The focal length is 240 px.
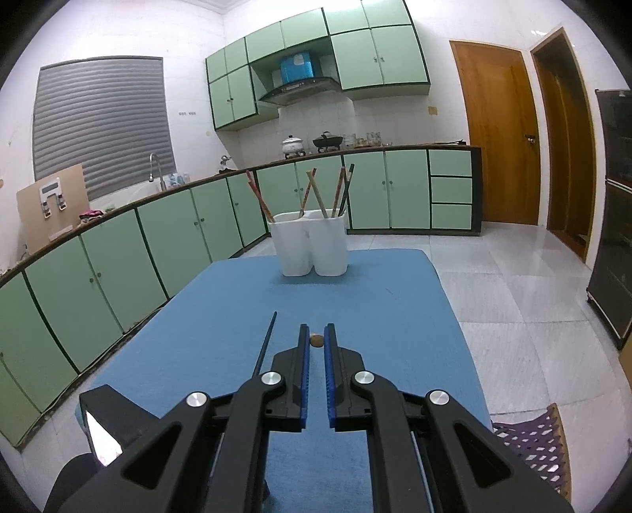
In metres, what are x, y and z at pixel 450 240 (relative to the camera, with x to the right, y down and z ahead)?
(1.099, -0.228, 1.754)

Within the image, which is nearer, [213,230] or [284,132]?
[213,230]

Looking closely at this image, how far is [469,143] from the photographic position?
1.82 m

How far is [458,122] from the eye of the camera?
5.767 ft

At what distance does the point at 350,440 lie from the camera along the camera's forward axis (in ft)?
0.60

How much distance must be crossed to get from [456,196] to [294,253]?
1.78 meters

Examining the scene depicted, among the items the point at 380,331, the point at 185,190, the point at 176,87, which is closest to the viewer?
the point at 380,331

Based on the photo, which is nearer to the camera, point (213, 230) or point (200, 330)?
point (200, 330)

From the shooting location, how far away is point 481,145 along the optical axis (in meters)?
1.76

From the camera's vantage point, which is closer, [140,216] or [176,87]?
[140,216]

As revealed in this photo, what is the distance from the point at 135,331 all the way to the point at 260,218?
165.0cm

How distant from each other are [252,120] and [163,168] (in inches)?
44.43

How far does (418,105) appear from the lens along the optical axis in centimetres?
184.2

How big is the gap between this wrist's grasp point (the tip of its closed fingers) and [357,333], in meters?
0.21

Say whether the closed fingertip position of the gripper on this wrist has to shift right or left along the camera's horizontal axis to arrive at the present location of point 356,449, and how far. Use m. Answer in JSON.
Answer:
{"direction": "right", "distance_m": 0.036}

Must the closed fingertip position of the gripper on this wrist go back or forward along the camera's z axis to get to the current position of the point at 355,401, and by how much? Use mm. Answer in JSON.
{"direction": "back", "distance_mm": 59}

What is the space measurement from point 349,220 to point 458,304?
4.378ft

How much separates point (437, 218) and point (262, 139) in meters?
2.19

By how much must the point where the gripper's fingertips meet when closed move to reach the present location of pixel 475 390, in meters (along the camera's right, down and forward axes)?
(0.172, 0.096, 0.066)

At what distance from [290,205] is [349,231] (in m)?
0.64

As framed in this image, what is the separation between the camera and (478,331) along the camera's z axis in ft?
2.83

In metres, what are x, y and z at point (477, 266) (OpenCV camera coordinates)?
(1.062, -0.017, 1.340)

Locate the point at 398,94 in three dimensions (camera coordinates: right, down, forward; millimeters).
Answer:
(802, -1698, 1817)

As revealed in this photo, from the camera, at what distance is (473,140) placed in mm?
1780

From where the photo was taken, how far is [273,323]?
37.0 centimetres

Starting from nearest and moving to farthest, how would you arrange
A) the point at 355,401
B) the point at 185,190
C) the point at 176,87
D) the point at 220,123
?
the point at 355,401
the point at 185,190
the point at 176,87
the point at 220,123

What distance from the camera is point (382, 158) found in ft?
5.86
